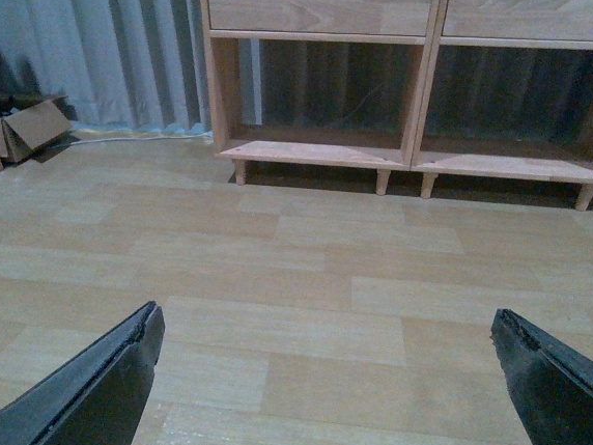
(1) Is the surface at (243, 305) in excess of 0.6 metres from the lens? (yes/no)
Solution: yes
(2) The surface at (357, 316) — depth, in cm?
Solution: 83.5 centimetres
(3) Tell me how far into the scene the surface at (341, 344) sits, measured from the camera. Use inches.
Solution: 30.3 inches
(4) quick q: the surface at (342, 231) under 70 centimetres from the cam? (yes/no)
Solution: no
